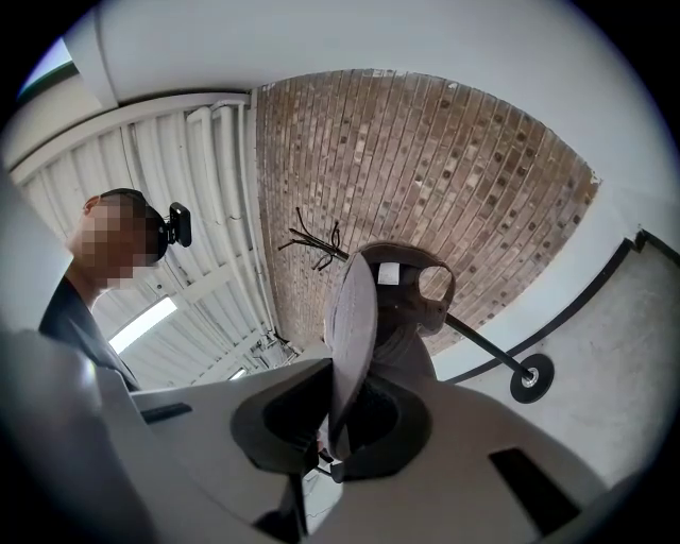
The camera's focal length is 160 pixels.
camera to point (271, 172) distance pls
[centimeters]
Point (271, 172) sits about 122.9 centimeters away.
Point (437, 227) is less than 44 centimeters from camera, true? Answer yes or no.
no
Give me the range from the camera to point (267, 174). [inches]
About 49.9 inches.
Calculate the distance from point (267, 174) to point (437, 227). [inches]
Around 57.3 inches.
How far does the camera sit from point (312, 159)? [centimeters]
Approximately 95.7 centimeters.
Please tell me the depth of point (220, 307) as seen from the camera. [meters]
About 2.249 meters from the camera.
